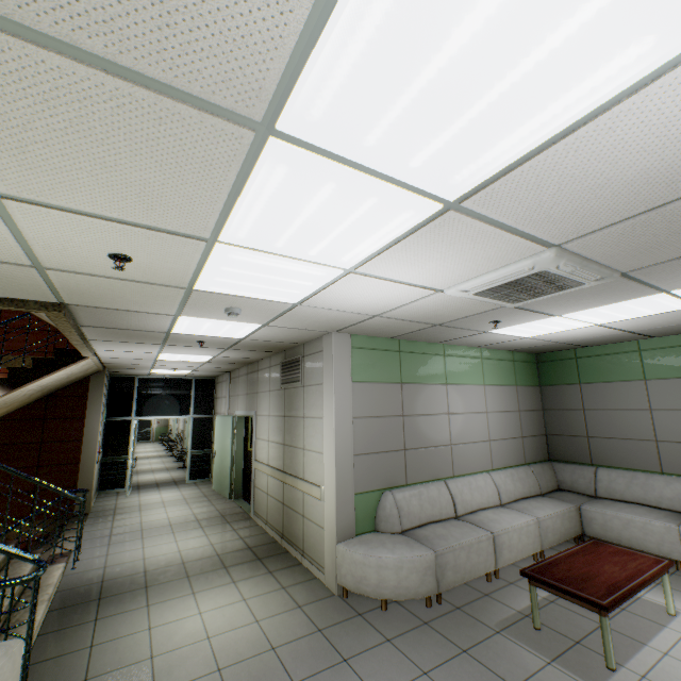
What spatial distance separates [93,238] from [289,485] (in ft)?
15.6

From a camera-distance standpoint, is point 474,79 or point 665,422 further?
point 665,422

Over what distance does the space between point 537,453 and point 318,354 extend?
5.01 m

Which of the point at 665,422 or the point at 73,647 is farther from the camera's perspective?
the point at 665,422

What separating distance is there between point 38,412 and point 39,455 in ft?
3.11

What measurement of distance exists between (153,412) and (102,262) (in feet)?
30.8

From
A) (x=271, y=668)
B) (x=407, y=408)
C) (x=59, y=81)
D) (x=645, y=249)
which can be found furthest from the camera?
(x=407, y=408)

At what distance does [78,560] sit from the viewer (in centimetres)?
525

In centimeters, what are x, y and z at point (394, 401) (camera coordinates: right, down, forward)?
(81, 93, 516)

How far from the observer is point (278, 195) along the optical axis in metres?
1.67

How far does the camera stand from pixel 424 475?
17.1ft

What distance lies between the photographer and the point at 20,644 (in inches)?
101

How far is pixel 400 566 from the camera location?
382 centimetres

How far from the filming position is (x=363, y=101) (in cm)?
116

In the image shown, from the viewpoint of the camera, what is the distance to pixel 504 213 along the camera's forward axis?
1862 mm

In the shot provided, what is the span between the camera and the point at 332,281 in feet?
9.41

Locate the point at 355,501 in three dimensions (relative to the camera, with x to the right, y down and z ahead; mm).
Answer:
(206, 2151, 4543)

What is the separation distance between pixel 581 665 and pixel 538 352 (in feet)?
17.5

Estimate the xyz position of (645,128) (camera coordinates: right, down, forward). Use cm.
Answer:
(116, -81, 130)

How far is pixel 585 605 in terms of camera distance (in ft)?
10.2

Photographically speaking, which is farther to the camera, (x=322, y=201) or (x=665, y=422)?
(x=665, y=422)

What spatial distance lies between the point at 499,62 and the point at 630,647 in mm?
4845

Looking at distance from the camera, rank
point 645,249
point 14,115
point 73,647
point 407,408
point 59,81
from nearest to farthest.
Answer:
point 59,81, point 14,115, point 645,249, point 73,647, point 407,408
